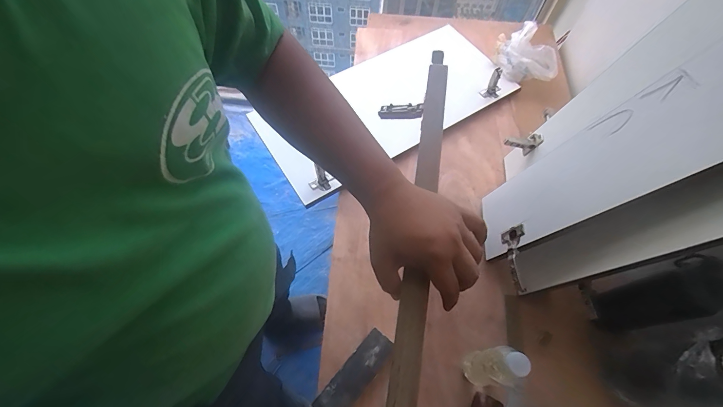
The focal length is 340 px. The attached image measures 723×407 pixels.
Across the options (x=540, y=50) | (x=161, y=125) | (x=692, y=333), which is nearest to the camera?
(x=161, y=125)

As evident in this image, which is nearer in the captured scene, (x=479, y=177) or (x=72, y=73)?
(x=72, y=73)

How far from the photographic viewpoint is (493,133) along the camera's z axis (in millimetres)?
888

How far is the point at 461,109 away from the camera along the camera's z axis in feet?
3.360

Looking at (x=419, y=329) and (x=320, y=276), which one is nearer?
(x=419, y=329)

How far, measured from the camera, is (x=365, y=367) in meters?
0.619

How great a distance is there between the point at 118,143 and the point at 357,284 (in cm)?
57.3

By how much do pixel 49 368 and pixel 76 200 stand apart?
0.310ft

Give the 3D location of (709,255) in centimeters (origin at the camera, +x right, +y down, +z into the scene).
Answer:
(50.8, 7.7, 50.2)

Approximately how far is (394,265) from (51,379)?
26.7 centimetres

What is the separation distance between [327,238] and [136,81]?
1.253 meters

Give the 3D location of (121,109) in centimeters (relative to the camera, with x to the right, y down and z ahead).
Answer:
(-13.1, -5.1, 18.7)

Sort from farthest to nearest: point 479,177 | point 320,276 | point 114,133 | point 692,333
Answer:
point 320,276 → point 479,177 → point 692,333 → point 114,133

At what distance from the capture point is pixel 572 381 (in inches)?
24.78

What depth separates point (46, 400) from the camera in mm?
224

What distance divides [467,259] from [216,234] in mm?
239

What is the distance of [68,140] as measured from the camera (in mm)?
168

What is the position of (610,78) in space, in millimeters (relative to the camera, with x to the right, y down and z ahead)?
(438, -220, 604)

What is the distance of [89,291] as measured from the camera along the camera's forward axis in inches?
7.47

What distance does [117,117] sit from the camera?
187 mm

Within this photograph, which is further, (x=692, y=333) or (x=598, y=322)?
(x=598, y=322)

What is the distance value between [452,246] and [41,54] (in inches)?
12.51

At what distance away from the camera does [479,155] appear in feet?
2.872
